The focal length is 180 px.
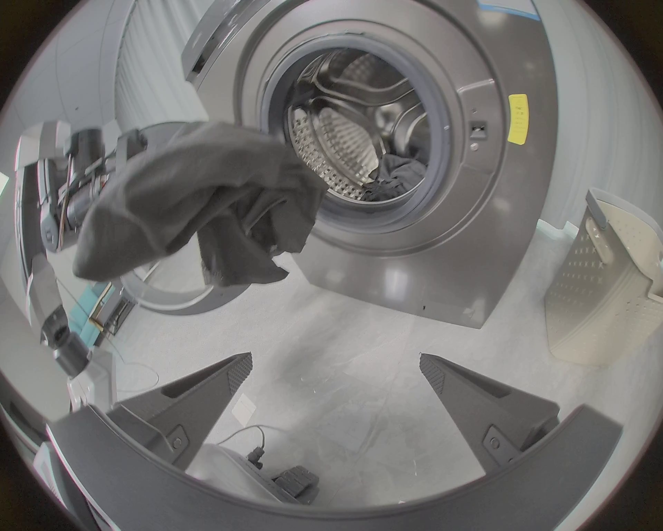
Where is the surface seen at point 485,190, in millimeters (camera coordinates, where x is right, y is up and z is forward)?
(198, 96, 176)

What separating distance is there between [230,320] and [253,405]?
0.43 metres

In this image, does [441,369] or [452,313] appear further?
[452,313]

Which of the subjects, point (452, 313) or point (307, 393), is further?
point (307, 393)

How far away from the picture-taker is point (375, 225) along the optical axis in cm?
33.2

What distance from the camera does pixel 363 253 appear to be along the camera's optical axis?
402 millimetres

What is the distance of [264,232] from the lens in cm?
23.0

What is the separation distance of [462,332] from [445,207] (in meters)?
0.37

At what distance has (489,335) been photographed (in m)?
0.37

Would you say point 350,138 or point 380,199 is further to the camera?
point 350,138

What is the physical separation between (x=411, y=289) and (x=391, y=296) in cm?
7.5

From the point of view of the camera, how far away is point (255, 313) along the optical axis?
737mm

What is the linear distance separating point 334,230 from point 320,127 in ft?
1.24

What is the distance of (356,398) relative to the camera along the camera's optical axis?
0.39m

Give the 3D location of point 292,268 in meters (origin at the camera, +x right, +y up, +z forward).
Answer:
(-0.188, -0.014, 0.859)

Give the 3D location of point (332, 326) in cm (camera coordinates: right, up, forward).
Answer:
(0.3, -19.9, 57.2)

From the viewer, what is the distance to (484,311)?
1.051ft

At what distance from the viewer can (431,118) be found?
154 millimetres

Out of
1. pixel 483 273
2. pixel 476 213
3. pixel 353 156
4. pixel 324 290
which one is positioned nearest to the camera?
pixel 476 213

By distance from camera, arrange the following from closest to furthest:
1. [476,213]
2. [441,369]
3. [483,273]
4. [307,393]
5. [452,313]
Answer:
[441,369] < [476,213] < [483,273] < [452,313] < [307,393]

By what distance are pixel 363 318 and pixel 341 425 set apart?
12.41 inches

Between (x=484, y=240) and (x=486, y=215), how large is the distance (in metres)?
0.04

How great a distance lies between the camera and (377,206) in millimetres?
366
